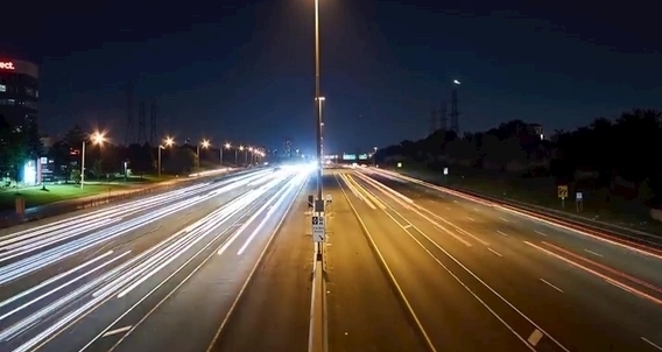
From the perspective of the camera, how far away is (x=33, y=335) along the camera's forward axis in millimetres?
20075

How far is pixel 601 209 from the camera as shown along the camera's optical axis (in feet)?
219

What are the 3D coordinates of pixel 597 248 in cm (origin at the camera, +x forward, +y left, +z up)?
(4133, -1255, -345)

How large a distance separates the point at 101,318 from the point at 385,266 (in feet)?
45.2

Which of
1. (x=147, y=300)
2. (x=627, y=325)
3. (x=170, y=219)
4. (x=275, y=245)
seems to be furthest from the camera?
(x=170, y=219)

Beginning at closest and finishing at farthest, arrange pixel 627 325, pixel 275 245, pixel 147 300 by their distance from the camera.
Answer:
pixel 627 325
pixel 147 300
pixel 275 245

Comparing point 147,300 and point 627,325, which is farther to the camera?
point 147,300

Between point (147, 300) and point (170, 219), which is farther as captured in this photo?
point (170, 219)

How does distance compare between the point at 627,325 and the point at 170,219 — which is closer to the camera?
the point at 627,325

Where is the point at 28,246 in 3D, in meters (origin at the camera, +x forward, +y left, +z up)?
(42.29, 14.82, -3.46)

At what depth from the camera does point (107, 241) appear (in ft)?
144

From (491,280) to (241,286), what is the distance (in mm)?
8629

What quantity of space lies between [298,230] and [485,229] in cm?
1112

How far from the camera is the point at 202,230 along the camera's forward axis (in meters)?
50.0

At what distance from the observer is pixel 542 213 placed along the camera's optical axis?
212 feet

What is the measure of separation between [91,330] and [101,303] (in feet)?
14.0

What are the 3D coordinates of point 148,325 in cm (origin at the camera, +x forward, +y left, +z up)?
(2144, 452, -372)

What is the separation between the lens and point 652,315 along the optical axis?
75.8 ft

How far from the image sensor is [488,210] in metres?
67.5

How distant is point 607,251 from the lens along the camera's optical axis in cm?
4030

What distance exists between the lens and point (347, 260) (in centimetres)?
3543

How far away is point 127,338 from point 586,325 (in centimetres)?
1108

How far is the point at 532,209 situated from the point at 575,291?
140 ft
